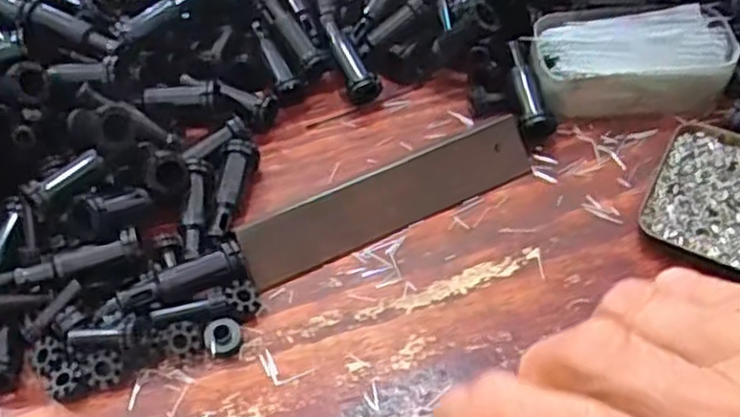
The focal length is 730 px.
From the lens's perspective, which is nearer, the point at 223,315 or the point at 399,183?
the point at 223,315

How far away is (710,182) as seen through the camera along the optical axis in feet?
1.356

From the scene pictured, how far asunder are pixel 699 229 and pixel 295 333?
0.223 m

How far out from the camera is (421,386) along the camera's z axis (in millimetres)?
361

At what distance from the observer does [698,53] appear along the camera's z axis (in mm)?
437

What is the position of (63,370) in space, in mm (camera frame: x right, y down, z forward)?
(-152, 81, 365)

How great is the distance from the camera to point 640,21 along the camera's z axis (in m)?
0.460

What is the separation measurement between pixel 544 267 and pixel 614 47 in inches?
5.84

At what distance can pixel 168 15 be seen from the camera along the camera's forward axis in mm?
465

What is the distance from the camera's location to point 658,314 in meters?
0.191

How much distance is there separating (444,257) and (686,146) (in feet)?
0.516

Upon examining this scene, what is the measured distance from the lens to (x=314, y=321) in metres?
0.386

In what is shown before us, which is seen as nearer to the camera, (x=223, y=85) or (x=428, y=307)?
(x=428, y=307)

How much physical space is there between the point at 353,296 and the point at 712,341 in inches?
9.23

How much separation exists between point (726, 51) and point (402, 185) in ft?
0.688

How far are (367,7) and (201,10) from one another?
0.366ft

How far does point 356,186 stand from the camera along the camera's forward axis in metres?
0.420

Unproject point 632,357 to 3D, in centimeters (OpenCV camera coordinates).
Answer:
(6.5, 3.7, 18.1)

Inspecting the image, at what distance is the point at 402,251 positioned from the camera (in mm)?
411

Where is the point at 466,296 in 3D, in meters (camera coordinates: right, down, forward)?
(0.051, 0.046, 0.390)

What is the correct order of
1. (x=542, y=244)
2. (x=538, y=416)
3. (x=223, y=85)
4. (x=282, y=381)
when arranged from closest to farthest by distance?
(x=538, y=416), (x=282, y=381), (x=542, y=244), (x=223, y=85)

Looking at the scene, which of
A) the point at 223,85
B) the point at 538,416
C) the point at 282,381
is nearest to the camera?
the point at 538,416
